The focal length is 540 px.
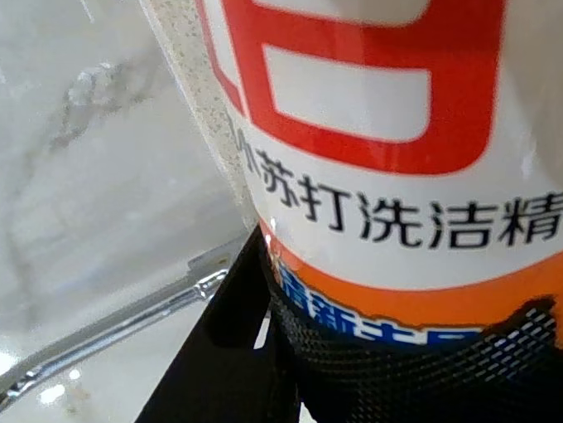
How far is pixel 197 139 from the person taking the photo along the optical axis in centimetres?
49.2

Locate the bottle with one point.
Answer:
(424, 118)

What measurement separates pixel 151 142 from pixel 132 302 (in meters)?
0.143

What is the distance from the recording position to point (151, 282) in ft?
1.679

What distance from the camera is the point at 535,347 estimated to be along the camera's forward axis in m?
0.071

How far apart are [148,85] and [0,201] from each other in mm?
148

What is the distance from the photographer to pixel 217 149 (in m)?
0.489

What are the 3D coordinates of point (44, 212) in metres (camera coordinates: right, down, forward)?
(-0.190, 0.001, 0.481)

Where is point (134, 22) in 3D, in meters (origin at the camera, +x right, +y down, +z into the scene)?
(-0.112, -0.148, 0.450)

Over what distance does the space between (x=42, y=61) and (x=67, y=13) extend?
0.135ft

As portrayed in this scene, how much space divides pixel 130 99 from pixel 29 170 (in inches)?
3.81

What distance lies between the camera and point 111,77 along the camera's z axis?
45.8cm

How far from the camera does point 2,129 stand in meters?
0.456

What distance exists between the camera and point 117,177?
1.587 feet

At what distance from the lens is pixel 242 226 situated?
1.690 feet
